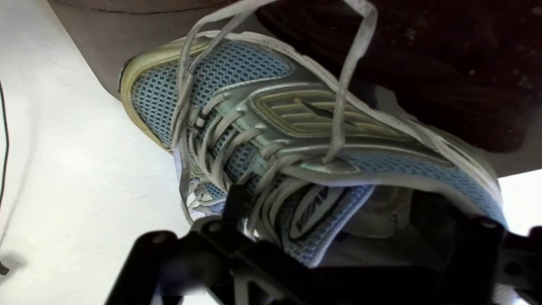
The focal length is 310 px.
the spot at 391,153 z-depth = 0.143 m
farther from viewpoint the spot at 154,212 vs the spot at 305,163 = the spot at 154,212
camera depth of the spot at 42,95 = 0.671 m
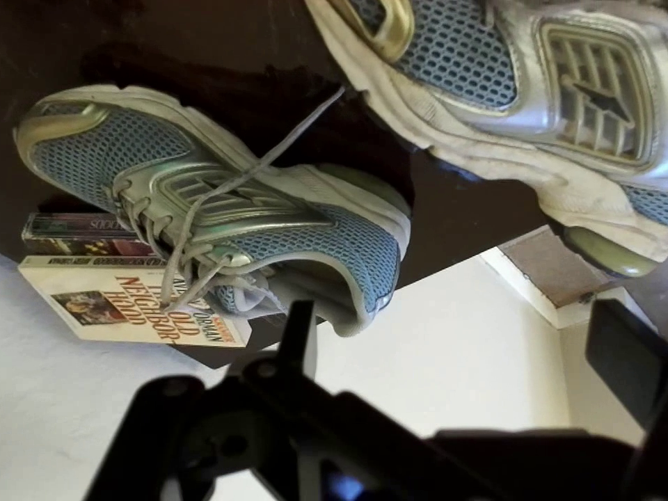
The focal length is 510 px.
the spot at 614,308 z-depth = 0.143 m
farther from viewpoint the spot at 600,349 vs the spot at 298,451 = the spot at 600,349
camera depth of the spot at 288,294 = 0.331 m
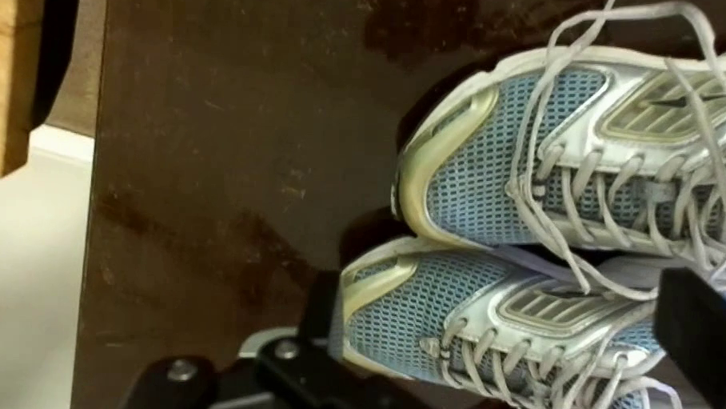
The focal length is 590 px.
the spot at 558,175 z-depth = 0.275 m
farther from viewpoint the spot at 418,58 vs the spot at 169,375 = the spot at 418,58
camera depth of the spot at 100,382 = 0.453 m
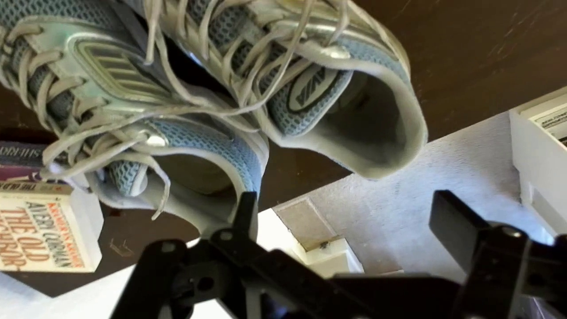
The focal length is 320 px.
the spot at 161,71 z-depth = 0.195 m
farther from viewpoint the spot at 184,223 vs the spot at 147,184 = the spot at 184,223
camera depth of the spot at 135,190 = 0.205 m
